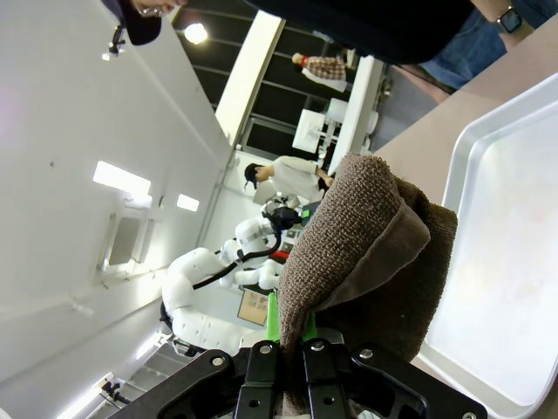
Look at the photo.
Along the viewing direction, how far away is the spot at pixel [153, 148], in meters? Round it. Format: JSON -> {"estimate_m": 3.17}
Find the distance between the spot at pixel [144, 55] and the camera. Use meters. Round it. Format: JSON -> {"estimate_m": 2.37}
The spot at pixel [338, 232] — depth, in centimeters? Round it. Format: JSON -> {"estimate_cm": 11}
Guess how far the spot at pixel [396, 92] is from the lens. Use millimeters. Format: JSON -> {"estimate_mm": 3728}
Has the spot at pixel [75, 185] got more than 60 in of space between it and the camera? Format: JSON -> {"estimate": true}
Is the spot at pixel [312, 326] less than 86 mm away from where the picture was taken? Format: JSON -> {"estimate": false}
